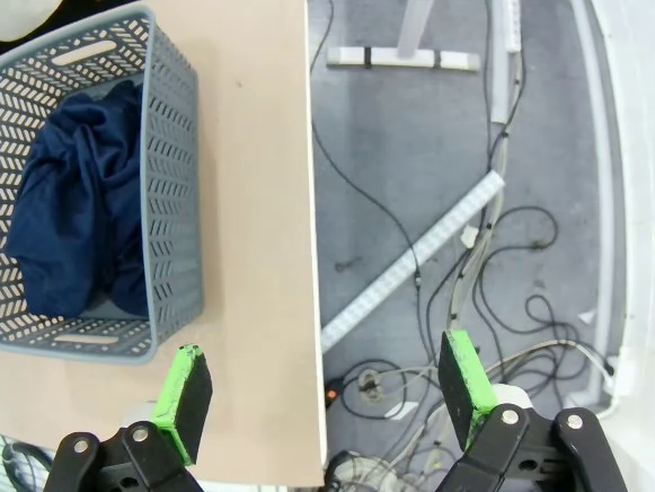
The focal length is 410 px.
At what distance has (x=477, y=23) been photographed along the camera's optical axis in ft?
4.069

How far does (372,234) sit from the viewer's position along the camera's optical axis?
4.139 feet

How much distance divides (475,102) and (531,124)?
210 mm

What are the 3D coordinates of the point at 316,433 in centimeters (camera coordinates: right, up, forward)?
(-1.3, -20.6, 41.7)

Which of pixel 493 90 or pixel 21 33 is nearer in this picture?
pixel 21 33

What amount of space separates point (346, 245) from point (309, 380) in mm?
867

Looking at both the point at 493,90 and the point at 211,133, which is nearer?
the point at 211,133

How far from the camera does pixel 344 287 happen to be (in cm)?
127.6

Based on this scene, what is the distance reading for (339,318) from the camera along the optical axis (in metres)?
1.286

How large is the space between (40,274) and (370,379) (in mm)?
1121

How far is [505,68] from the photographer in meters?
1.227

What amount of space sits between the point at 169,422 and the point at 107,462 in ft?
0.070

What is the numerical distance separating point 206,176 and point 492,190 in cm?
104.8

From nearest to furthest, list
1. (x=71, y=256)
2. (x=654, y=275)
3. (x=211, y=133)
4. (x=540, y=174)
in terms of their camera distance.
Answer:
(x=71, y=256)
(x=211, y=133)
(x=654, y=275)
(x=540, y=174)

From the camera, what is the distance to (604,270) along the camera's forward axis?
3.820 ft

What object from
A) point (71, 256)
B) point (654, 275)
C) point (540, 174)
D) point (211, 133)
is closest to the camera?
point (71, 256)

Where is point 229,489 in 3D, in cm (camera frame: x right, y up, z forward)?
(-16.1, -39.0, 56.7)

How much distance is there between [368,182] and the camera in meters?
1.259

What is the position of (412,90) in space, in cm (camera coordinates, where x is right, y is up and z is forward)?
(27.2, 50.5, 124.8)

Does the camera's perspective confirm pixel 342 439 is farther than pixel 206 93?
Yes

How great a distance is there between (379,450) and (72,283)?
48.90 inches

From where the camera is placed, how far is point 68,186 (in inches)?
13.76

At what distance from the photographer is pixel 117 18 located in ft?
0.985
